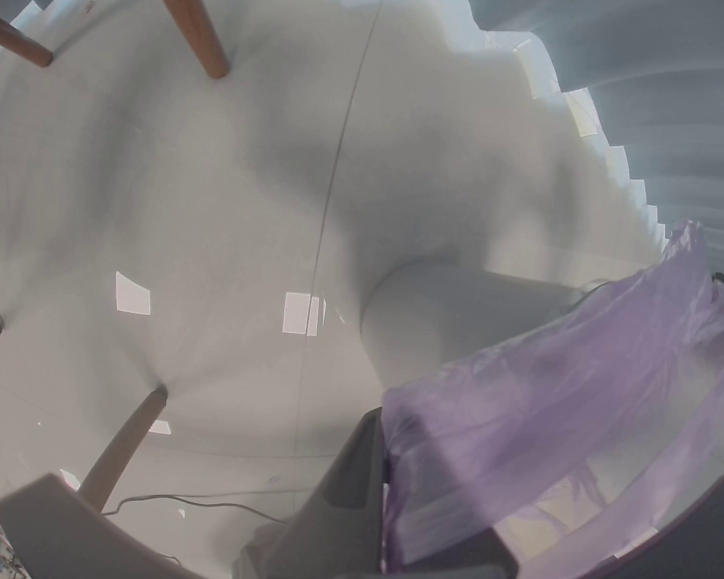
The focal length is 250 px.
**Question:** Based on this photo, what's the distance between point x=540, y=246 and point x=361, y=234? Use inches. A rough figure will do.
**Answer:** 14 in

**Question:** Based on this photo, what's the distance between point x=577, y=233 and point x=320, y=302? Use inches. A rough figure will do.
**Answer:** 22 in

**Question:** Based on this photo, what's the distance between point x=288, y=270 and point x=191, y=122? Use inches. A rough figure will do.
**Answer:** 8 in

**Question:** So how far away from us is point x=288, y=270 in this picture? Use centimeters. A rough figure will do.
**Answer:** 29 cm

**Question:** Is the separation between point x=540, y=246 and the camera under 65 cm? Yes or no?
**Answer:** yes

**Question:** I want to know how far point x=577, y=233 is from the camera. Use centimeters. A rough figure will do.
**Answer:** 42 cm

